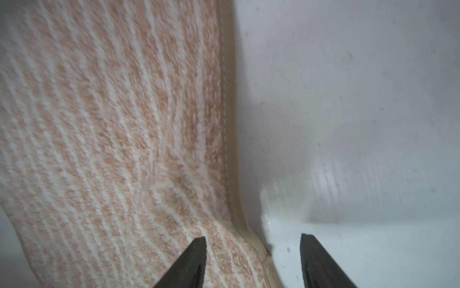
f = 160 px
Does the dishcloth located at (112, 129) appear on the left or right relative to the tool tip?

Left

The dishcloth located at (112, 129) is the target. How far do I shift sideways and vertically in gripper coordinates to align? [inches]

3.5 inches to the left, 2.0 inches up

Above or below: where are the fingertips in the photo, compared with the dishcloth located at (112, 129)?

Below

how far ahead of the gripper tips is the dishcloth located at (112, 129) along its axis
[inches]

1.5 inches

